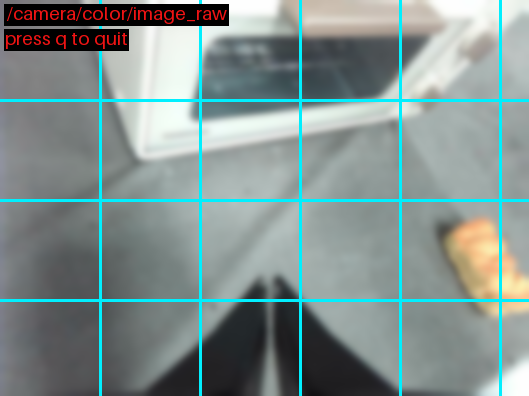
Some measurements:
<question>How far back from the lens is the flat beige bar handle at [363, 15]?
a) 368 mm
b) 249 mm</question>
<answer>b) 249 mm</answer>
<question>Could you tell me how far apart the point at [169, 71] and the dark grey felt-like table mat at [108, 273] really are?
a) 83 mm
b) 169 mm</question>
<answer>b) 169 mm</answer>
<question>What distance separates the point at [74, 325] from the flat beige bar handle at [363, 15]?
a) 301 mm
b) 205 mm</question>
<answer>a) 301 mm</answer>
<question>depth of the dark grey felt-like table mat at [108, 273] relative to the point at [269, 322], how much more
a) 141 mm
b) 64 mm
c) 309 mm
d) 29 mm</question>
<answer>b) 64 mm</answer>
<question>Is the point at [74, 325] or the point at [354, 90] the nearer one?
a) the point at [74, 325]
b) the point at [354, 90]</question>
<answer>a) the point at [74, 325]</answer>
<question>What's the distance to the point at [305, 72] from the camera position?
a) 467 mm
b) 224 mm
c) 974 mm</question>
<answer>a) 467 mm</answer>
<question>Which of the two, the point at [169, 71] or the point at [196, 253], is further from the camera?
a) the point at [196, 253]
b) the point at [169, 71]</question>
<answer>a) the point at [196, 253]</answer>
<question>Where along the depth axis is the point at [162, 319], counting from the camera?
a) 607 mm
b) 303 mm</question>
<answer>b) 303 mm</answer>
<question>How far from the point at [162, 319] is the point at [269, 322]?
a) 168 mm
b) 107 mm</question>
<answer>b) 107 mm</answer>
